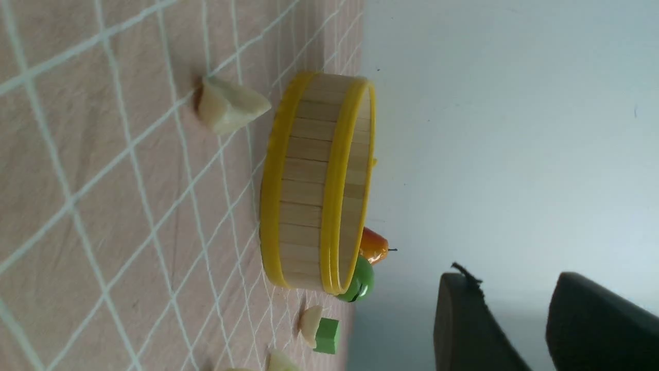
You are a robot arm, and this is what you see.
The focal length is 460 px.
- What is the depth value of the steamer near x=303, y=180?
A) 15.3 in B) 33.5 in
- A)
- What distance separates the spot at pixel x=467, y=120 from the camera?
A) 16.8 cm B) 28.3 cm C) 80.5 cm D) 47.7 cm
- C)
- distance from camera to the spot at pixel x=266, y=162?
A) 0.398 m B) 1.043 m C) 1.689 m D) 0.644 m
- A)
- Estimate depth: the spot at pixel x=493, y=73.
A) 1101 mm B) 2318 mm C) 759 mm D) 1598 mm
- C)
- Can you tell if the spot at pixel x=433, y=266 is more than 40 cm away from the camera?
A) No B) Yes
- B)
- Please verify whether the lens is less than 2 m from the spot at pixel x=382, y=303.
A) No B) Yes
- B)
